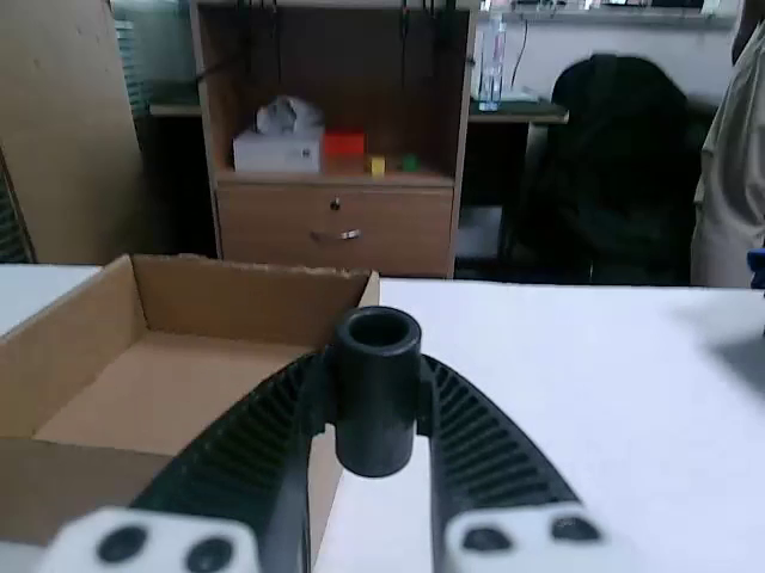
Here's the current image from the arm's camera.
Operator: Need the black sleeve at (377, 382)'s length. (in cm) A rough figure will do.
Robot: 4 cm
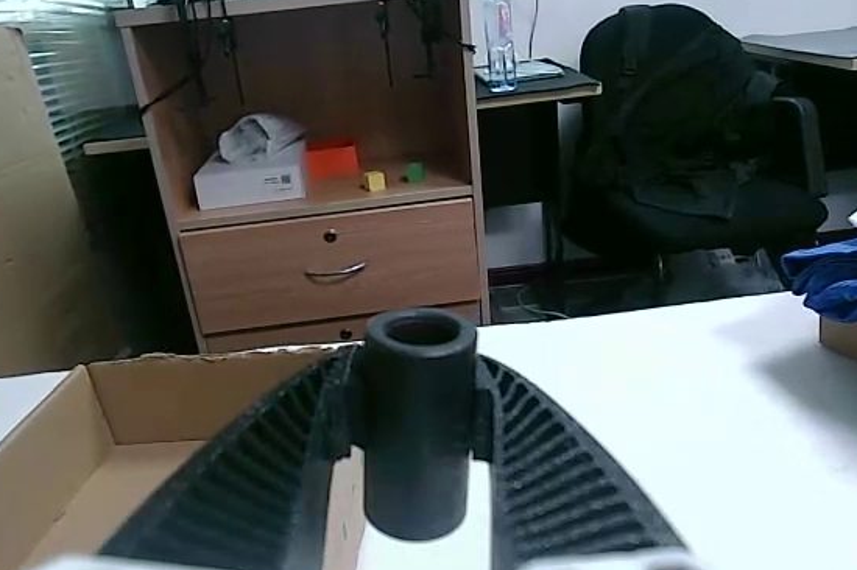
Operator: Need the sleeve at (418, 418)'s length. (in cm) A rough figure will do.
Robot: 4 cm
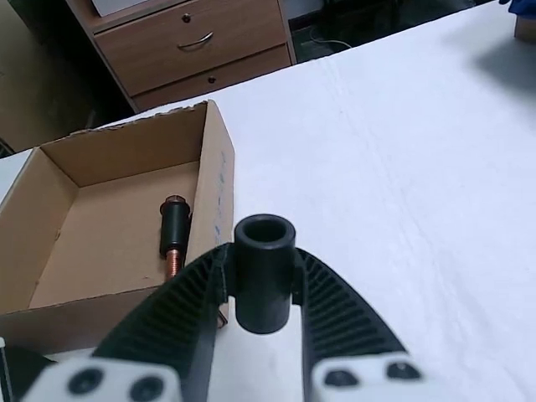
Operator: Need the upright black sleeve at (265, 277)'s length. (in cm) A rough figure will do.
Robot: 4 cm
